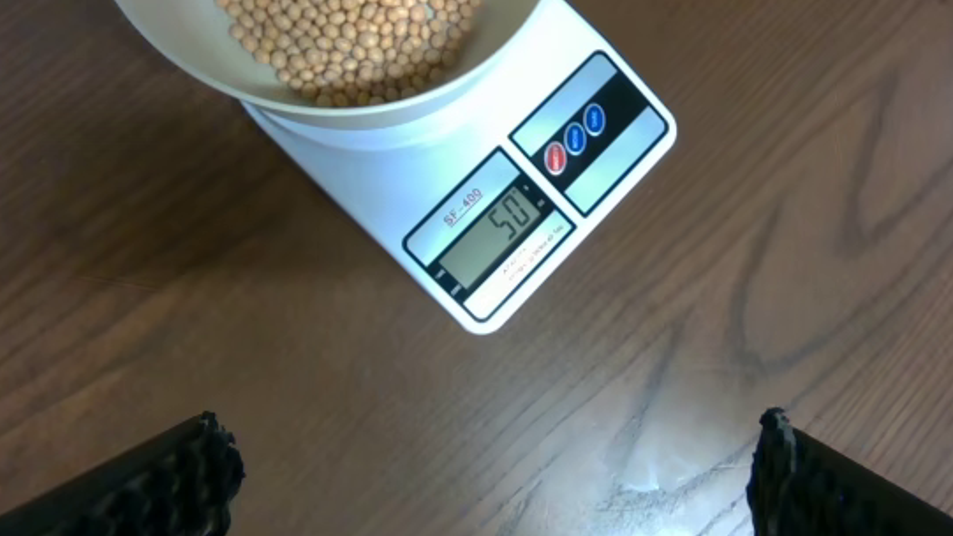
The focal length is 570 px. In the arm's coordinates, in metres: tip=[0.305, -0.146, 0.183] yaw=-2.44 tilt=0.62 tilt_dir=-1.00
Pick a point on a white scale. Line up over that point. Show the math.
White scale: at (501, 177)
Where the gripper would land: (459, 384)
Offset right in the picture ≈ 0.017 m
Offset up in the picture ≈ 0.099 m
Picture right, in the arm's axes = (cos(yaw), sin(yaw)) = (cos(-2.44), sin(-2.44)) = (-0.764, -0.645)
Picture up, in the arm's axes = (-sin(yaw), cos(yaw)) = (0.645, -0.764)
Move = offset right × picture right + offset up × picture up = 0.017 × (-0.764, -0.645) + 0.099 × (0.645, -0.764) = (0.051, -0.087) m
New position = tip + move = (0.305, -0.146) + (0.051, -0.087) = (0.356, -0.233) m
Length of the move = √(0.051² + (-0.087)²) = 0.101 m
Lined up already (within 0.02 m)? 0.101 ≥ 0.02, so no
